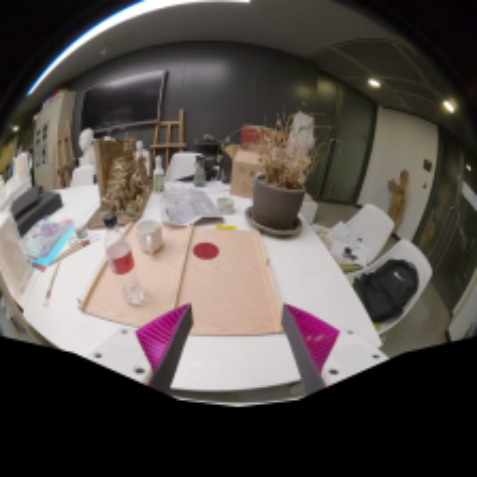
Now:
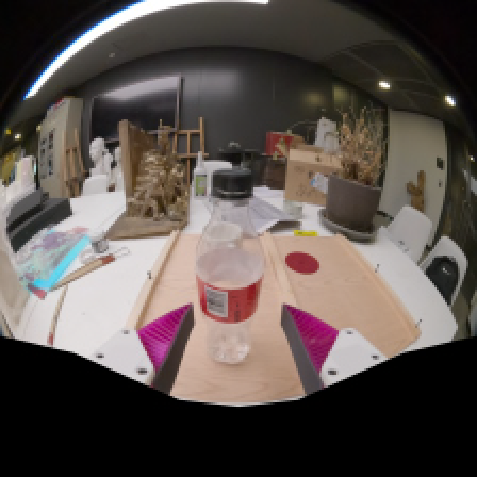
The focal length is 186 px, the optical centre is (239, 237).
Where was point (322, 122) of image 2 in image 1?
[298, 116]
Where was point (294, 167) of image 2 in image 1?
[238, 167]
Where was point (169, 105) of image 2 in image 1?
[153, 97]
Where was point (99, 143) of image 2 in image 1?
[88, 134]
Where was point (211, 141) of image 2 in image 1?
[190, 132]
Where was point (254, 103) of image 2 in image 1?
[233, 96]
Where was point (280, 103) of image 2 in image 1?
[259, 96]
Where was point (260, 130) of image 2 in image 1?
[238, 122]
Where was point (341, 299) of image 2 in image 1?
[220, 281]
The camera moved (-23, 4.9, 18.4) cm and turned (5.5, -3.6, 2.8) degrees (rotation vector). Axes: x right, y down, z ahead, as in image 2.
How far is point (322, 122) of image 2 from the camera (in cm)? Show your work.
Match in image 1: (298, 116)
Lens distortion: too large to triangulate
Depth ≈ 181.5 cm
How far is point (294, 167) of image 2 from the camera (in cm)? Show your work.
Match in image 1: (238, 167)
Lens distortion: too large to triangulate
Depth ≈ 84.7 cm
